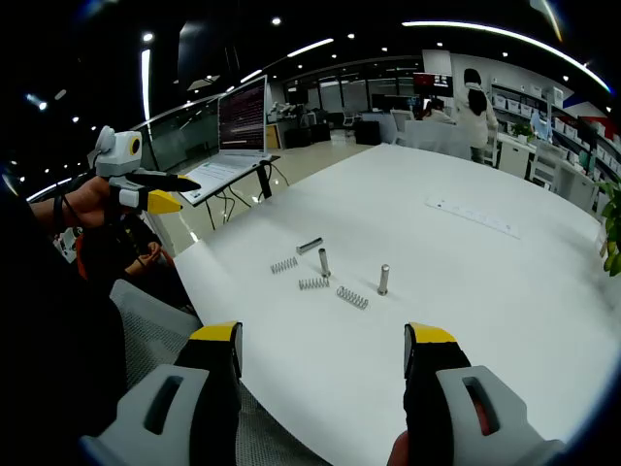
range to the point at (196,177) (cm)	57
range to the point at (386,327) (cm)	26
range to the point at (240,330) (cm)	10
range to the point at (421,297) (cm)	29
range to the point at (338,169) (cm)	80
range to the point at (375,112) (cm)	403
